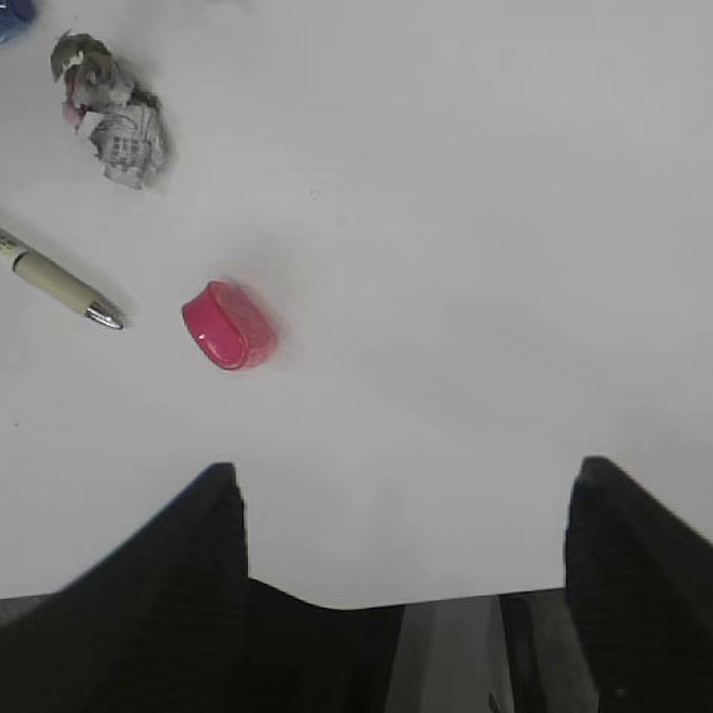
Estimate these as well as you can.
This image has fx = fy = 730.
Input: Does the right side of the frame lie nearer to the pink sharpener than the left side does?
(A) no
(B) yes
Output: (A) no
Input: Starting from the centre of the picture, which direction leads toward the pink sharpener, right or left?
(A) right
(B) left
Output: (B) left
